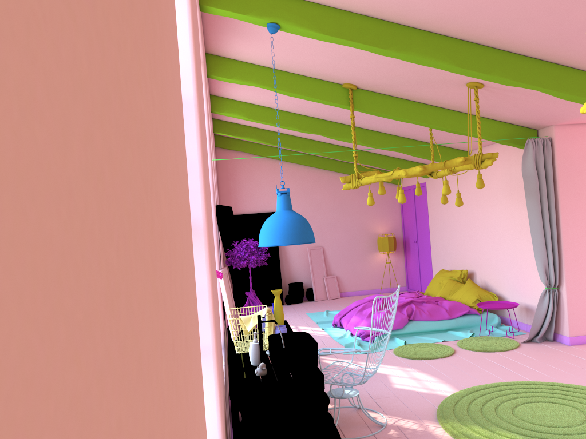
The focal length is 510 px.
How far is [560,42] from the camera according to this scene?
4.46m

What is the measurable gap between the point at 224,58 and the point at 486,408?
4.98 metres

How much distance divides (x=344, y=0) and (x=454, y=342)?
16.5ft

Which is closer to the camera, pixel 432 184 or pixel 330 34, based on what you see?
pixel 330 34

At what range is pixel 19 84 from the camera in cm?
19

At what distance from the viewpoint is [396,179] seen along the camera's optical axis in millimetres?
6842

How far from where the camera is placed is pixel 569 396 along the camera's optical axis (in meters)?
4.79

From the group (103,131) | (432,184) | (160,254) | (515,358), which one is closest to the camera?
(103,131)

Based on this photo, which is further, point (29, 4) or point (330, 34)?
point (330, 34)

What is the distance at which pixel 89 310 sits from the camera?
0.27 m

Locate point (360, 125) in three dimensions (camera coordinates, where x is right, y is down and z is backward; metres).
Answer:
(1.15, -1.70, -8.61)

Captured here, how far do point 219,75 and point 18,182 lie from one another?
6607mm

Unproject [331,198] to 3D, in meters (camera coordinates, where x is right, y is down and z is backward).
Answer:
(0.93, -0.66, -12.46)

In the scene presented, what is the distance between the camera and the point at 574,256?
22.1 feet

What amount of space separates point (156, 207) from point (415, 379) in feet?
18.9

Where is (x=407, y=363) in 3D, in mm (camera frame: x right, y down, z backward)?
(1460, 1757, -6460)

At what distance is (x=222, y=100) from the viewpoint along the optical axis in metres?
8.45

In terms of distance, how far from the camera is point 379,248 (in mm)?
12319

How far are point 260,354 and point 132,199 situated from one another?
359cm

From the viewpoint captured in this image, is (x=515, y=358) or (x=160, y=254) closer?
(x=160, y=254)

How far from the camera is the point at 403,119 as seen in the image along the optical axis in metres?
6.79

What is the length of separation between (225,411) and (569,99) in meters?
4.40

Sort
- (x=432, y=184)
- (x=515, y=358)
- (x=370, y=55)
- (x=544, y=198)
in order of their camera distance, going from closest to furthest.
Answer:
(x=370, y=55)
(x=515, y=358)
(x=544, y=198)
(x=432, y=184)
